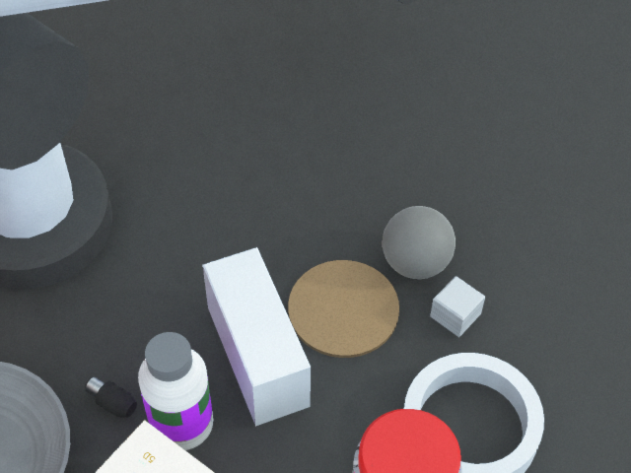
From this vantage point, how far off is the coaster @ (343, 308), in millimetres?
883
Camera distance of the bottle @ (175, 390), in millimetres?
754
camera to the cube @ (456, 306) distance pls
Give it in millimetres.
856
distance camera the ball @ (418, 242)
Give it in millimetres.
861
